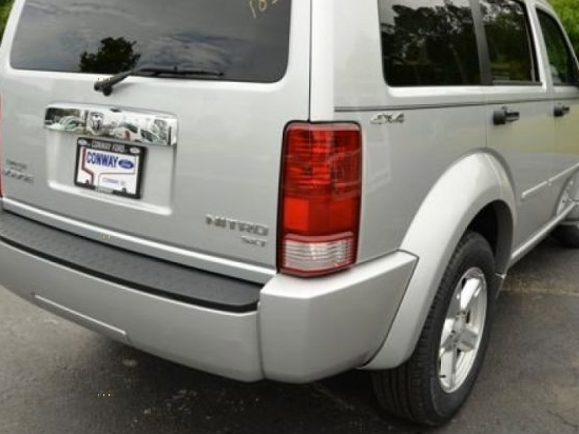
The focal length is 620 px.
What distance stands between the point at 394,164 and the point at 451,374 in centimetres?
112

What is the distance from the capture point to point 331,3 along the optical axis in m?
1.92

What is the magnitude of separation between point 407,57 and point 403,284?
32.8 inches

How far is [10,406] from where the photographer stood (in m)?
2.84

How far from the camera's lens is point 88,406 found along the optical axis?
2.85 meters

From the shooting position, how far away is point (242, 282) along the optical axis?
2.11 meters

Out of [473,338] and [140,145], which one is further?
[473,338]

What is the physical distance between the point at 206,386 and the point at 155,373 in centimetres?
30

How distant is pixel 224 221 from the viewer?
2.10 m

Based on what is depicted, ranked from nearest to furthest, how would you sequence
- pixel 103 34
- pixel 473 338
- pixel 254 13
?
pixel 254 13
pixel 103 34
pixel 473 338

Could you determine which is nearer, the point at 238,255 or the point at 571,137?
the point at 238,255

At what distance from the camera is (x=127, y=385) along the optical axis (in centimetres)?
302

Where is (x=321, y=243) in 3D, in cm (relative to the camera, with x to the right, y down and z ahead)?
(10, 8, 197)

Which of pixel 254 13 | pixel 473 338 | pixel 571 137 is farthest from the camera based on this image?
pixel 571 137

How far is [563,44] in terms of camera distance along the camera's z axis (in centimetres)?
411

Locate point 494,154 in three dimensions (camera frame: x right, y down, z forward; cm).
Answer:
(94, -29, 280)

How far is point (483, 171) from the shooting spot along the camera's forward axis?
2636mm

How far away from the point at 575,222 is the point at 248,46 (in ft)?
11.6

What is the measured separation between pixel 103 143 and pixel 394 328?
1288mm

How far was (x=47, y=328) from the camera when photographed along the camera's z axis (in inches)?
141

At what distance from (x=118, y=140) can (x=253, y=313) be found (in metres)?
0.84

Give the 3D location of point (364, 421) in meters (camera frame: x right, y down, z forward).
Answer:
(0.33, 0.89, 2.73)
